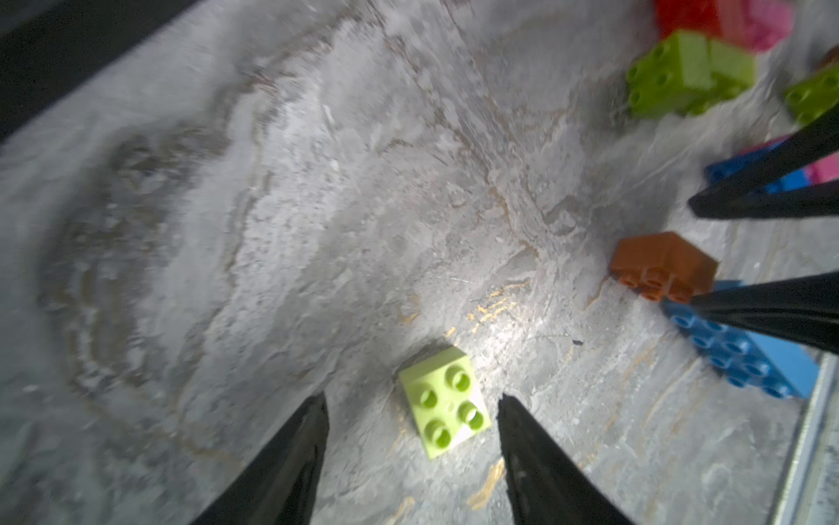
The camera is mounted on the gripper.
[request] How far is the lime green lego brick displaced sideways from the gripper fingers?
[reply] right: 1.3 centimetres
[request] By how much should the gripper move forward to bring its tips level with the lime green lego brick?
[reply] 2.3 centimetres
